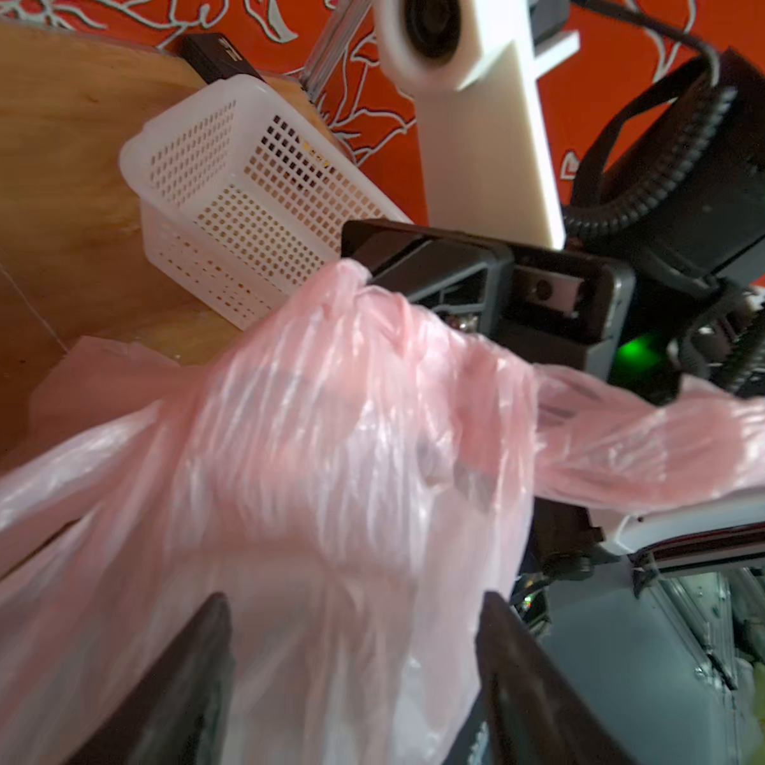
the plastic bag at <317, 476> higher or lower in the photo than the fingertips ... Higher
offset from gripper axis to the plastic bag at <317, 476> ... Left: 0.008 meters, then up: 0.026 meters
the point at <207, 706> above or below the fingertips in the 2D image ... Below
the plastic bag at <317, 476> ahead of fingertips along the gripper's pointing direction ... 0.012 meters
